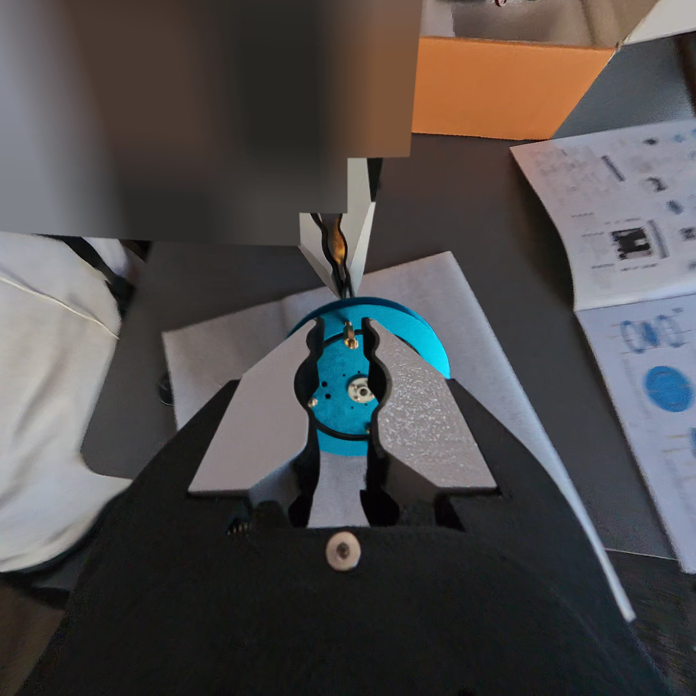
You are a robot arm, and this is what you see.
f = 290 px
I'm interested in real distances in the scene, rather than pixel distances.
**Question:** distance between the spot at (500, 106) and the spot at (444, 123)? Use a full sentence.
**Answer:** The 3D distance between the spot at (500, 106) and the spot at (444, 123) comes to 5.5 centimeters.

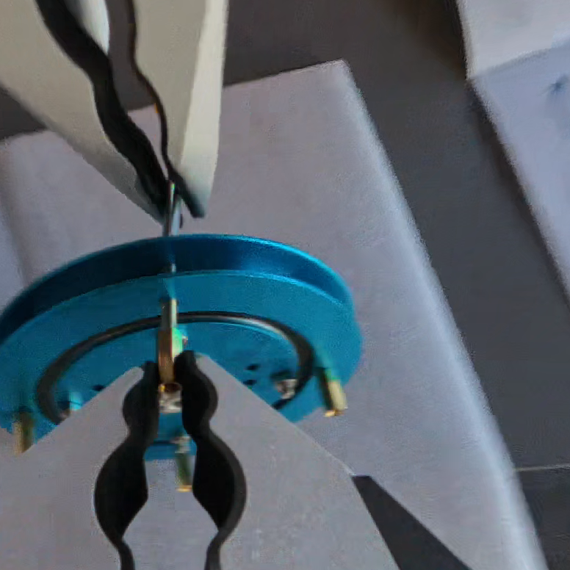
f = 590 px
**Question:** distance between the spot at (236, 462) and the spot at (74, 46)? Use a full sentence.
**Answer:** The 3D distance between the spot at (236, 462) and the spot at (74, 46) comes to 11.2 centimeters.

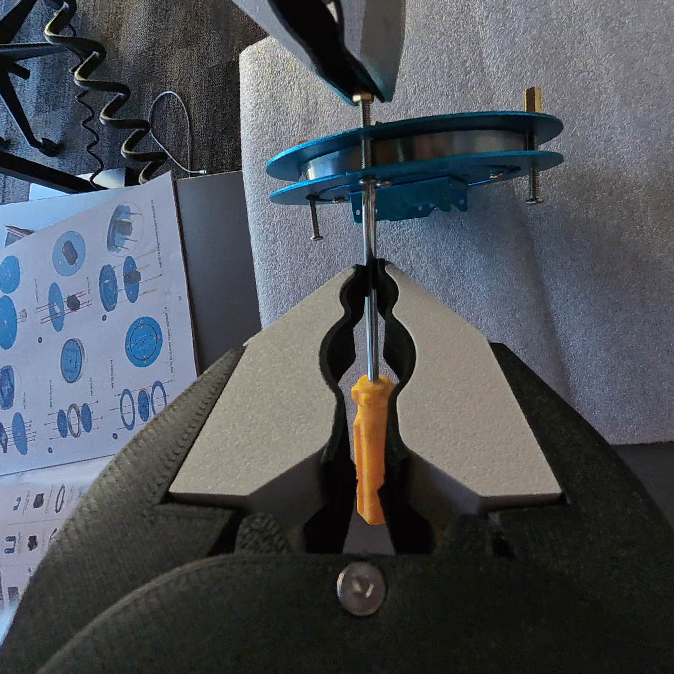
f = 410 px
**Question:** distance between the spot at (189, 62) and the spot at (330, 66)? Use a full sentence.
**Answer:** The 3D distance between the spot at (189, 62) and the spot at (330, 66) comes to 154.2 centimeters.

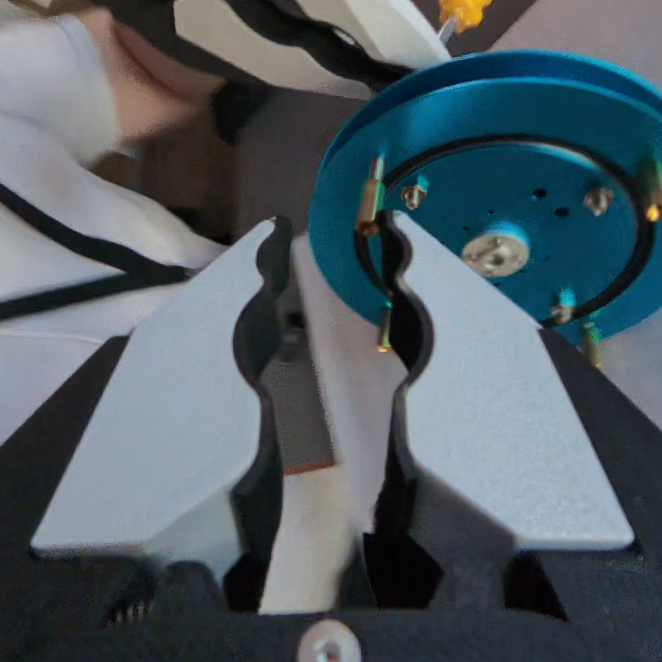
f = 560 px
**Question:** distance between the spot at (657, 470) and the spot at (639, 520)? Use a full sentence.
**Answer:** The 3D distance between the spot at (657, 470) and the spot at (639, 520) comes to 0.9 centimeters.

